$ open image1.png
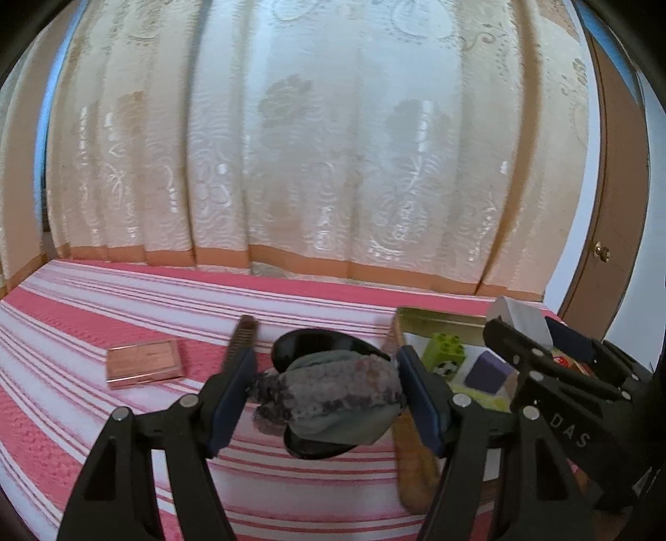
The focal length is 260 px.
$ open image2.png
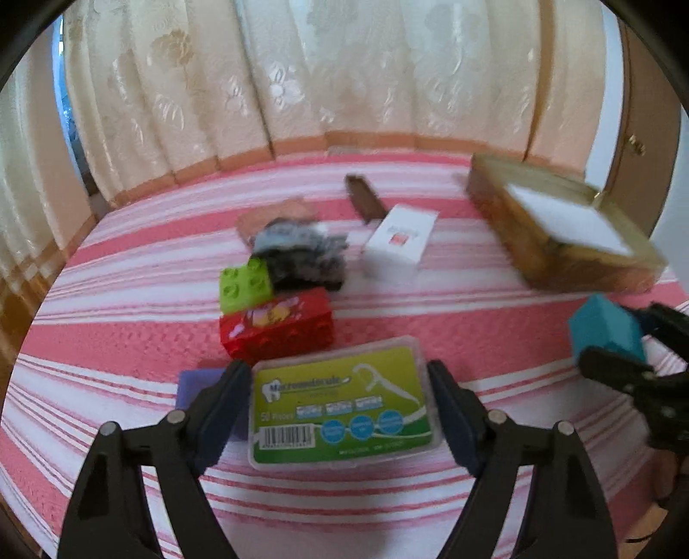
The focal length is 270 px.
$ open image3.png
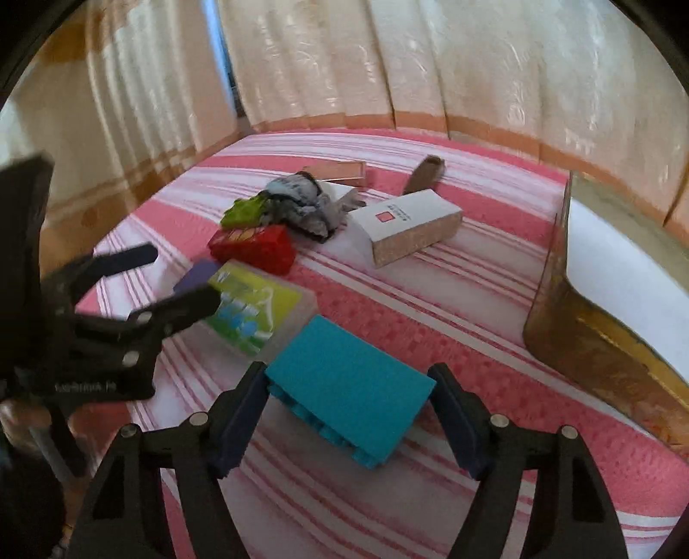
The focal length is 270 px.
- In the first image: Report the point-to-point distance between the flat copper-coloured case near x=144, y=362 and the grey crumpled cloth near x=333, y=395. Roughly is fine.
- 19 cm.
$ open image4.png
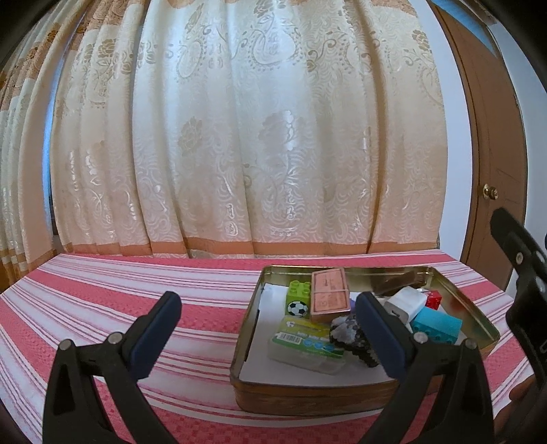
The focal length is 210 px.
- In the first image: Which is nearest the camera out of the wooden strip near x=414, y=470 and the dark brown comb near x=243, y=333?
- The wooden strip.
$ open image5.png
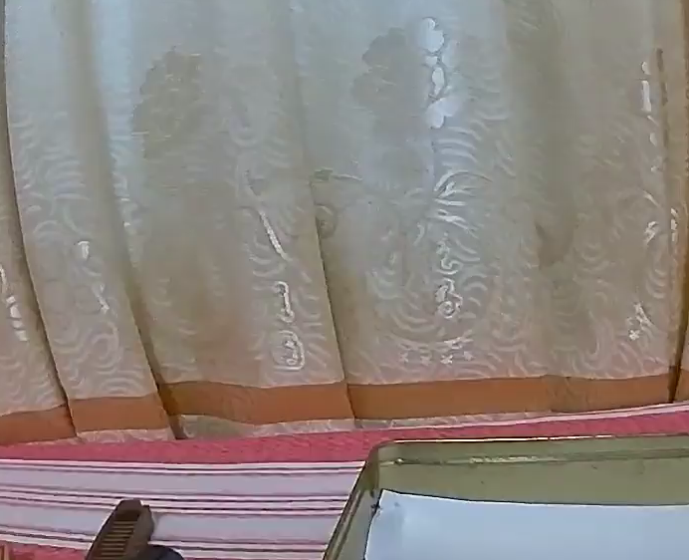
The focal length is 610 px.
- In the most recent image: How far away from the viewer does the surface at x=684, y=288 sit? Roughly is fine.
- 44 cm.
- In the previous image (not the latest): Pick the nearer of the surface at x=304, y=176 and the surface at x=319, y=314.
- The surface at x=319, y=314.
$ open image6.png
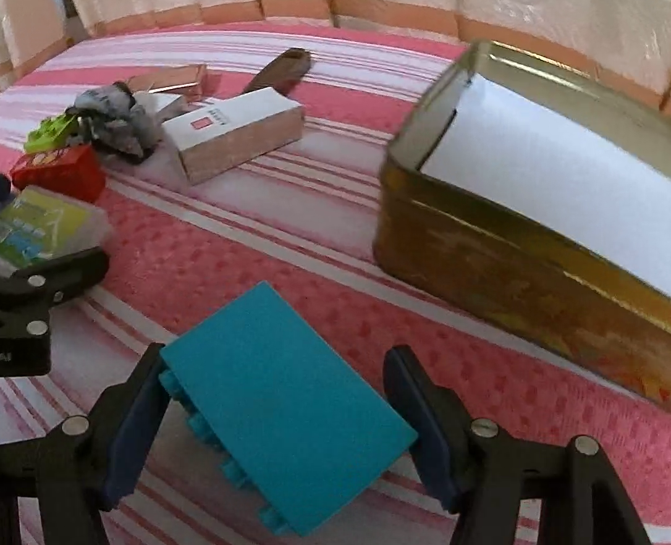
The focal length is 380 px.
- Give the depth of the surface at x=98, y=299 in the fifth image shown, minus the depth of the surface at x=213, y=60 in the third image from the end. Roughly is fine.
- 15 cm.
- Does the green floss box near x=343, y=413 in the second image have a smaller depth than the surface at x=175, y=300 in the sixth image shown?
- Yes.
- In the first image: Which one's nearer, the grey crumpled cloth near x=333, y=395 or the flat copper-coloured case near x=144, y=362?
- The grey crumpled cloth.
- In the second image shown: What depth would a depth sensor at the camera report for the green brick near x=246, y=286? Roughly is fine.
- 15 cm.
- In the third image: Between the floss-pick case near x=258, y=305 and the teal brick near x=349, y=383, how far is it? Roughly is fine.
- 7 cm.
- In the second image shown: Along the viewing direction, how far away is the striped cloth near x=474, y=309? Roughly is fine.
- 17 cm.
